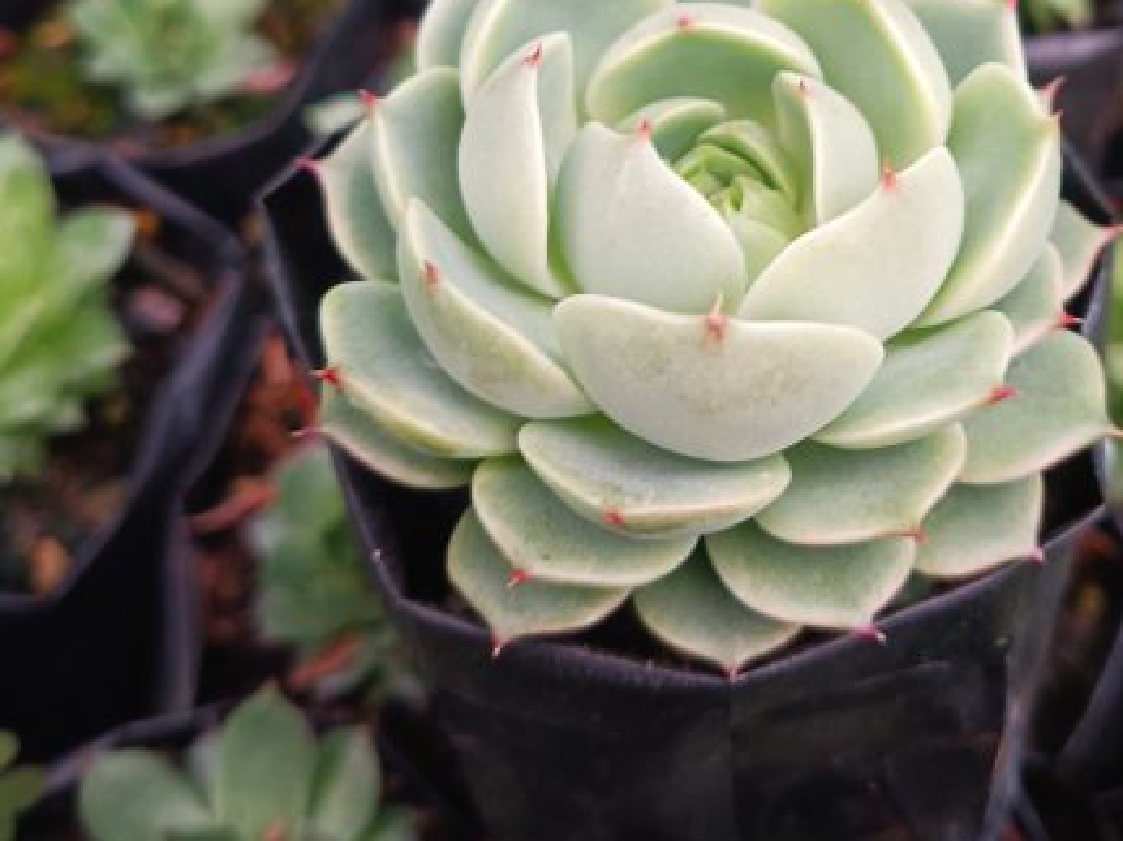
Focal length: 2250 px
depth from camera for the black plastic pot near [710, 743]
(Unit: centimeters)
24.7 centimeters
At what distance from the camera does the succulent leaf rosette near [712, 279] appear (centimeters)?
22.9 centimeters
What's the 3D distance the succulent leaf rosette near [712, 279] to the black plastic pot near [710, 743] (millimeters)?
55 millimeters
